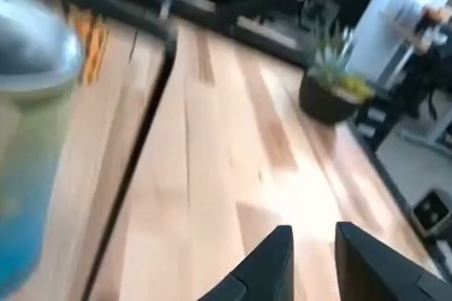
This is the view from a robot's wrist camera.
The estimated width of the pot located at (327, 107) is 4.8 cm.
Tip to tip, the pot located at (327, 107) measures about 8.5 cm.
